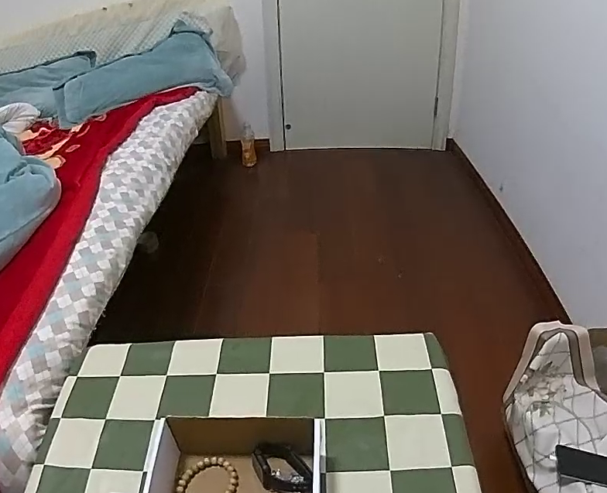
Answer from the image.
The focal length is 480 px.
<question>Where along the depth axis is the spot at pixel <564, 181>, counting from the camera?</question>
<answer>1.30 m</answer>
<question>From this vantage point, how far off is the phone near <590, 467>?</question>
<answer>0.71 m</answer>
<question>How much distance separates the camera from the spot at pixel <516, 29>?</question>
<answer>1.57 m</answer>
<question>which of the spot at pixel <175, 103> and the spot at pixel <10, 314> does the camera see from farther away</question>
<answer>the spot at pixel <175, 103></answer>
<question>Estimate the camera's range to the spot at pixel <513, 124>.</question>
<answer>1.69 m</answer>
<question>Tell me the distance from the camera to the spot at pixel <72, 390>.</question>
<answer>0.64 m</answer>
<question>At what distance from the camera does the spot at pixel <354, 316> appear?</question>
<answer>1.42 m</answer>
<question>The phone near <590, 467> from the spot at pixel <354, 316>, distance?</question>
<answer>0.83 m</answer>
